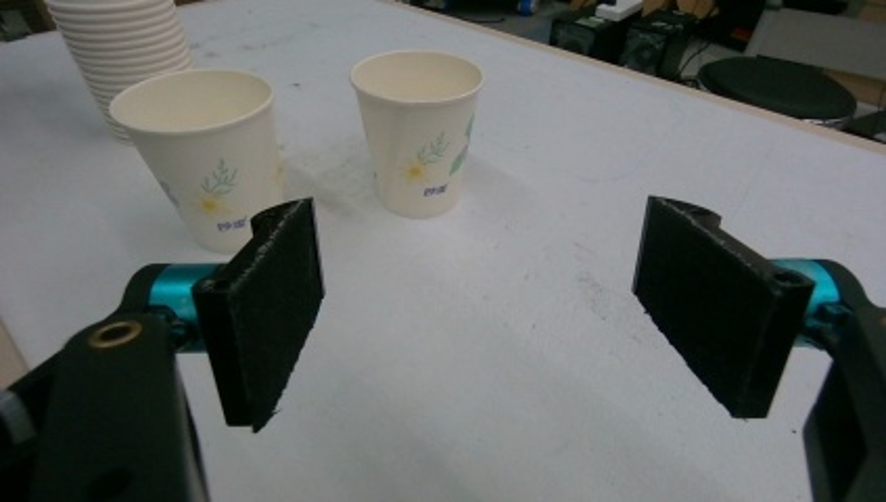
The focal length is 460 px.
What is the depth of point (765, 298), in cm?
6.9
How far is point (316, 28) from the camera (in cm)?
54.3
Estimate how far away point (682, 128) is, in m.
0.376
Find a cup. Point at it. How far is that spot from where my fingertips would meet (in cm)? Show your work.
Where the fingertips would meet: at (478, 277), depth ≈ 11.2 cm
Cup: at (416, 86), depth ≈ 27.7 cm
Ahead = object depth − fingertip depth = 27.7 − 11.2 = 16.5 cm
Right of the fingertips ≈ -2.4 cm
Down from the fingertips ≈ -10.6 cm
Total distance = √(ahead² + right² + down²) = √(16.5² + (-2.4)² + (-10.6)²) = 19.8 cm
